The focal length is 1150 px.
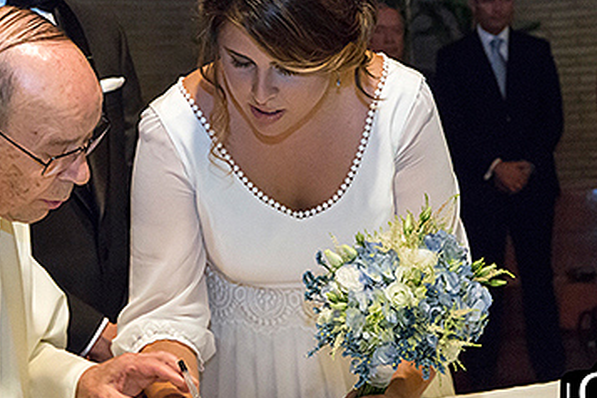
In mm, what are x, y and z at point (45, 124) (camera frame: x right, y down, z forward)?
(-460, -136, 2077)

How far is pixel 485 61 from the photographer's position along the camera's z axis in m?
6.39

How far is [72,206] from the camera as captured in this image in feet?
11.1

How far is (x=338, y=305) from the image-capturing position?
2.17 meters

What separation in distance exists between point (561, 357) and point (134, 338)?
409cm

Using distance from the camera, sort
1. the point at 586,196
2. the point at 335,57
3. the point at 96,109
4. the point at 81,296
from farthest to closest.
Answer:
1. the point at 586,196
2. the point at 81,296
3. the point at 335,57
4. the point at 96,109

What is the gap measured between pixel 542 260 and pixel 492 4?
1.45m

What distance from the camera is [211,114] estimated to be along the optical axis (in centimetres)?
295

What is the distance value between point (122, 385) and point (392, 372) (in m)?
0.59

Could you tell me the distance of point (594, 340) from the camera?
7.67m

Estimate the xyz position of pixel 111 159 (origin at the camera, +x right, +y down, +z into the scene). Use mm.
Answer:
(-563, -118, 3441)

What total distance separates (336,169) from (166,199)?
17.6 inches

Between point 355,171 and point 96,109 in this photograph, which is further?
point 355,171

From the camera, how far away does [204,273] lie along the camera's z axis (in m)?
3.02

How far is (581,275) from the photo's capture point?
333 inches

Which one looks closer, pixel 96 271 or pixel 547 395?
pixel 547 395

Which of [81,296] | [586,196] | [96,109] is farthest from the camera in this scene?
[586,196]

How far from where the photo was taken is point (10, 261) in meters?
2.45

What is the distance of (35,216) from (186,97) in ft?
2.68

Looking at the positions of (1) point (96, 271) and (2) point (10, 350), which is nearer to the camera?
(2) point (10, 350)

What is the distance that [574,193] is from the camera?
344 inches

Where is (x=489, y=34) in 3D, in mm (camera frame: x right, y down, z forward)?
(1064, -921, 6495)

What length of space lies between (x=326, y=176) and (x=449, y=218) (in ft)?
1.22
